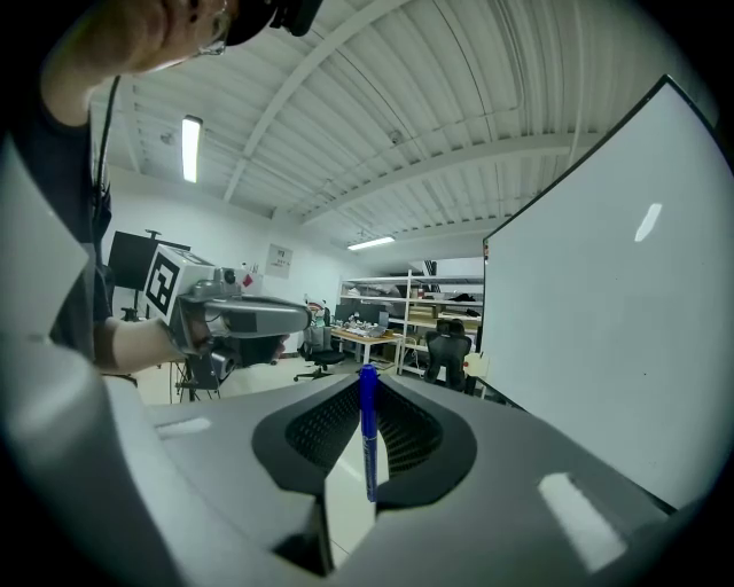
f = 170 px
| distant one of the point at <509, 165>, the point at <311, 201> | The point at <311, 201> |
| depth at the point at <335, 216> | 314 cm |
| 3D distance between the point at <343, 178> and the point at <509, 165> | 208 cm |
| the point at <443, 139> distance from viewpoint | 132 cm |
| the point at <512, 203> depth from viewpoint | 195 cm |
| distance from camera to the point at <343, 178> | 215 cm |
